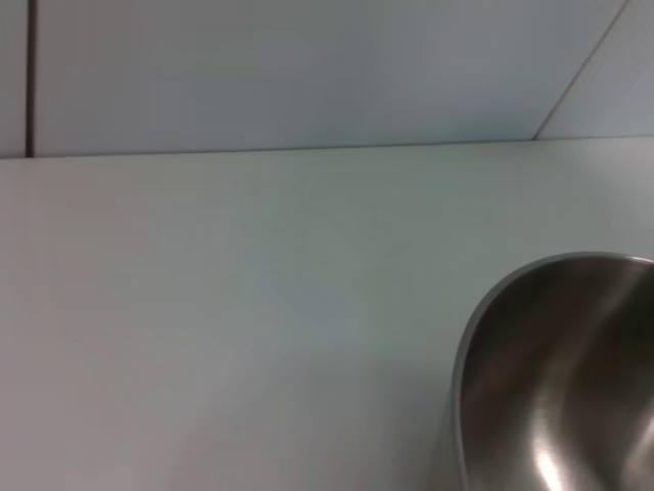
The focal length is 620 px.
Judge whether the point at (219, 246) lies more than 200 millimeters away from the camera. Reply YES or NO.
YES

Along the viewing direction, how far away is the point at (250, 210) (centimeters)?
About 36.7 centimeters from the camera.

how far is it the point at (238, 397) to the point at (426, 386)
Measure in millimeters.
It comes to 97 millimeters.

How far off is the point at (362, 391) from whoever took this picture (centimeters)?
29.9 centimeters, roughly.

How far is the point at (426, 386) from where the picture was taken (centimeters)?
It's about 31.4 centimeters away.

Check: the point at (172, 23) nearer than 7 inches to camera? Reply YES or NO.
NO

